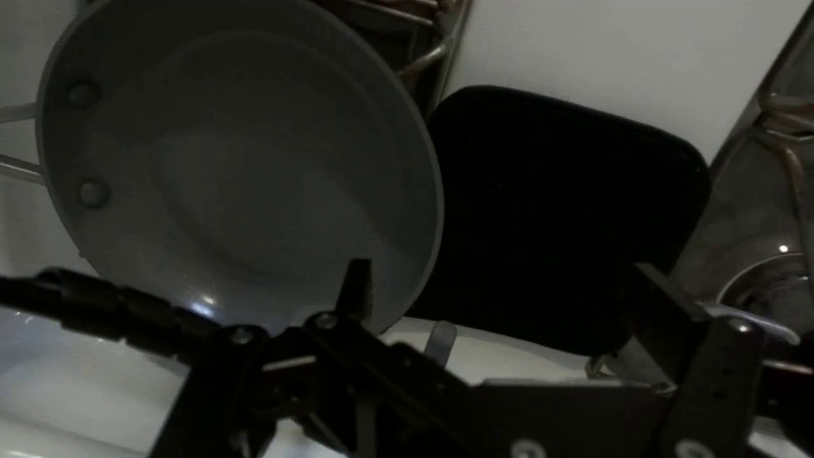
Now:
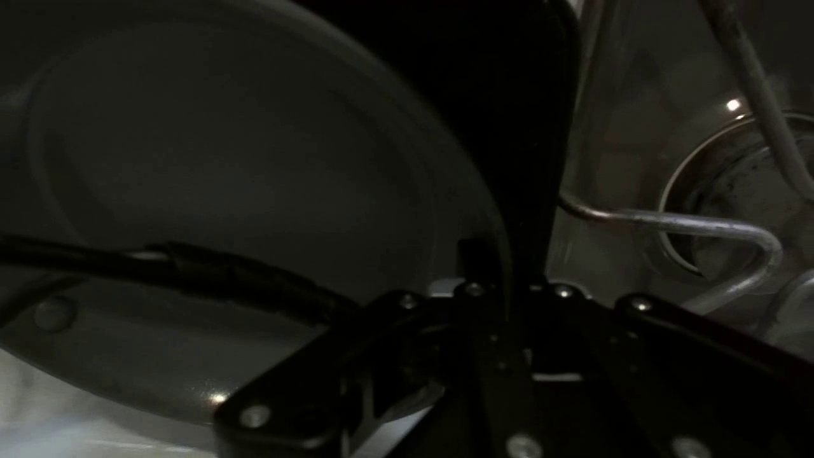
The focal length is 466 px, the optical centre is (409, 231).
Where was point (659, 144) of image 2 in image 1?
[729, 255]
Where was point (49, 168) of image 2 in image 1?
[346, 204]
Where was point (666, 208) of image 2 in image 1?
[722, 300]
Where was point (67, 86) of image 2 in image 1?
[384, 159]
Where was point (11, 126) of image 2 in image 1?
[341, 177]
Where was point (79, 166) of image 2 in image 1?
[364, 205]
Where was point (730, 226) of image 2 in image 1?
[772, 325]
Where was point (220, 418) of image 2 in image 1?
on the gripper
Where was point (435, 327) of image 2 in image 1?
on the gripper
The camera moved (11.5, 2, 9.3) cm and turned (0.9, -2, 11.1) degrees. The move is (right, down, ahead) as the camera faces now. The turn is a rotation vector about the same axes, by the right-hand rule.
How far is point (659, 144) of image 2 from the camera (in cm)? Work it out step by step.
In image 1: (729, 255)
Lens distortion: small
Corrected for the turn = (729, 255) rotated by (-0.9, 2, -11.1) degrees = (753, 198)
Disparity in x = 753 - 659 = 94 px
Pixels from centre = 753 - 409 = 344 px
Depth = (focal length × move right - pixels from centre × move ahead) / disparity = (466 × 11.5 - 344 × 9.3) / 94 = (5359 - 3199.2) / 94 = 2159.8 / 94 = 23.0 cm
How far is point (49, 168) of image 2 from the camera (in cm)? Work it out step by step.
In image 1: (346, 204)
Lens distortion: small
Corrected for the turn = (346, 204) rotated by (-0.9, 2, -11.1) degrees = (359, 222)
Disparity in x = 359 - 49 = 310 px
Pixels from centre = 359 - 409 = -50 px
Depth = (focal length × move right - pixels from centre × move ahead) / disparity = (466 × 11.5 - (-50) × 9.3) / 310 = (5359 - (-465)) / 310 = 5824 / 310 = 18.8 cm
